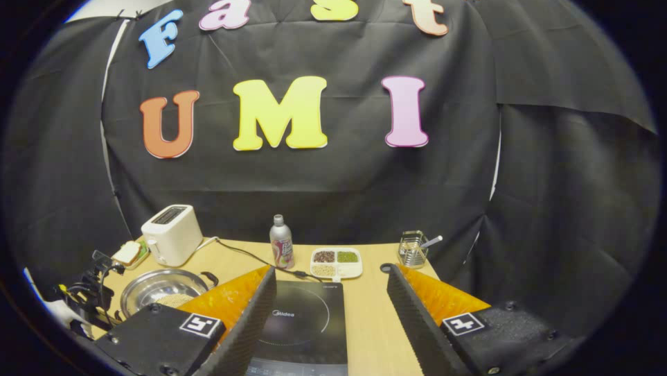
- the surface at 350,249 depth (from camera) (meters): 0.747
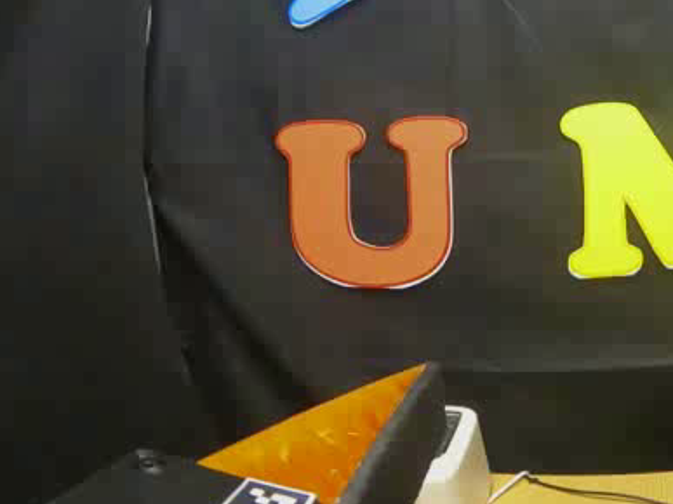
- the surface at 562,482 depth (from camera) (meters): 0.710
